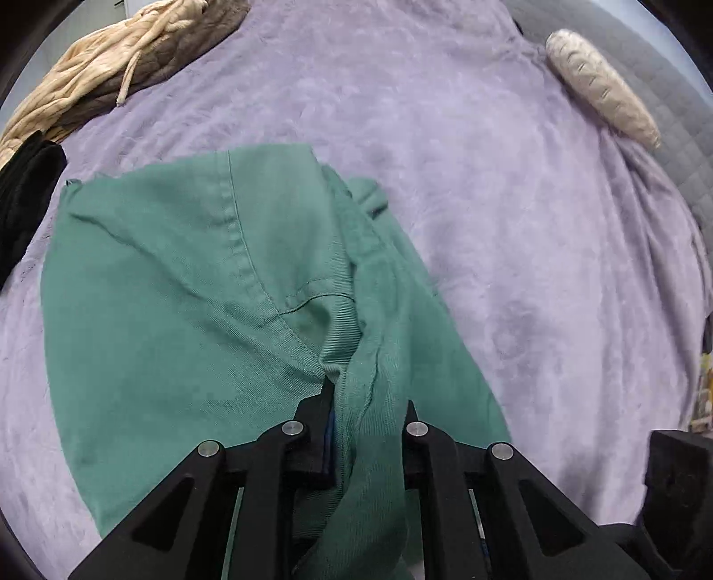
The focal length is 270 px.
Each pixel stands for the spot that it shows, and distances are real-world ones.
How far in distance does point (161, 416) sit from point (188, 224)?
0.381 feet

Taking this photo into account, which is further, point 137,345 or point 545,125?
point 545,125

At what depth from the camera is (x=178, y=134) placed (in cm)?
19.8

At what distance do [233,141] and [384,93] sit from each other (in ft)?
0.668

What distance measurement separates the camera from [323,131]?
0.226 metres

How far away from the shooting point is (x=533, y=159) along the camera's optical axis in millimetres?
278

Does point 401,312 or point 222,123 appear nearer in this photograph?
point 401,312

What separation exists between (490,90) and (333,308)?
1.628ft

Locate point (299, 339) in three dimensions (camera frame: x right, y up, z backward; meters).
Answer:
(-0.027, -0.017, -0.127)

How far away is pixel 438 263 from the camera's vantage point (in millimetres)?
189

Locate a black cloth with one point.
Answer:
[22,201]

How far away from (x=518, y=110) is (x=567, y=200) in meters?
0.202

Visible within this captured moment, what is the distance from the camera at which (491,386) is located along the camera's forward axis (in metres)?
0.163

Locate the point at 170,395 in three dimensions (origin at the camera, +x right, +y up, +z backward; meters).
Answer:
(-0.100, -0.049, -0.116)

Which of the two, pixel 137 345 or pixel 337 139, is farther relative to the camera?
pixel 337 139

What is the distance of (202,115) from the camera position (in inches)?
8.39

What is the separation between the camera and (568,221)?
0.812 ft

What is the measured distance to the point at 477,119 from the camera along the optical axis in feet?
0.942
